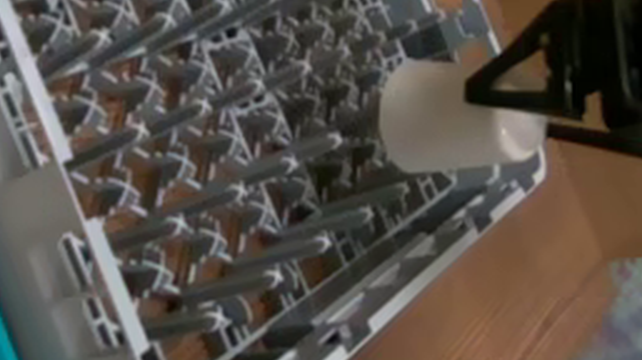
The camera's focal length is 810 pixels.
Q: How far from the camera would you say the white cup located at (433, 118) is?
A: Roughly 52.7 cm.
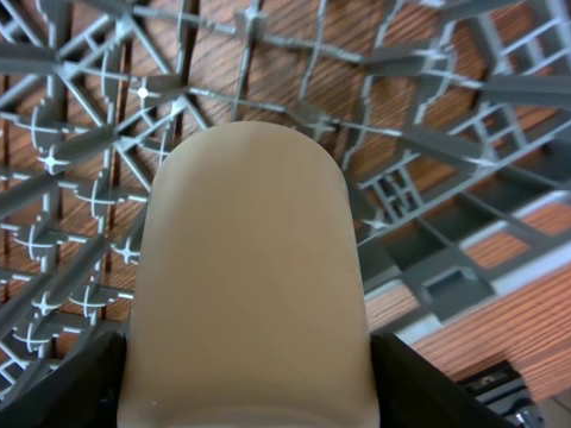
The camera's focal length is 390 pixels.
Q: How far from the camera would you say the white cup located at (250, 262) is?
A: Roughly 8.4 cm.
